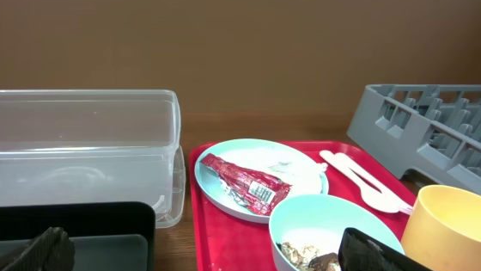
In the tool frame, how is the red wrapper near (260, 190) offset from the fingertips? 6.8 cm right, 13.5 cm down, 21.7 cm forward.
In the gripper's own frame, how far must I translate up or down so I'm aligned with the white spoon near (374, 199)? 15.8 cm down.
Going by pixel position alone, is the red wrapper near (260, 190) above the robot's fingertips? Yes.
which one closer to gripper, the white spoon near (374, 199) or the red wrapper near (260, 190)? The red wrapper.
